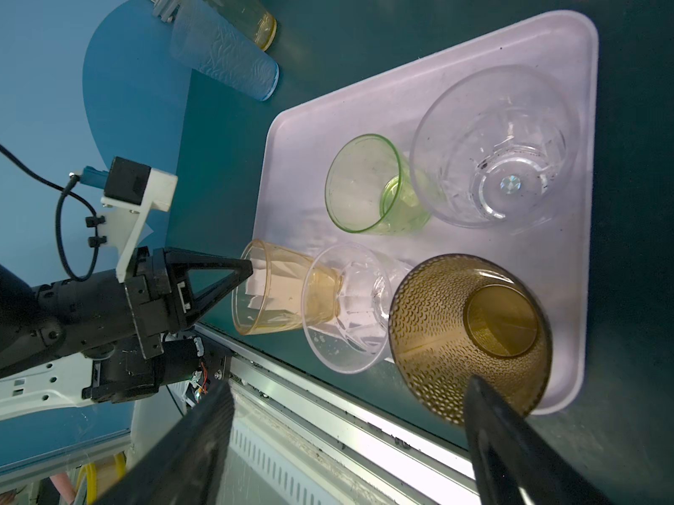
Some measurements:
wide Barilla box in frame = NO
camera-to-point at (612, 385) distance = 17.4 cm
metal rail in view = YES
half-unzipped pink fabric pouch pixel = Not in the image
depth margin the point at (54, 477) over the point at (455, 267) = 51.2 cm
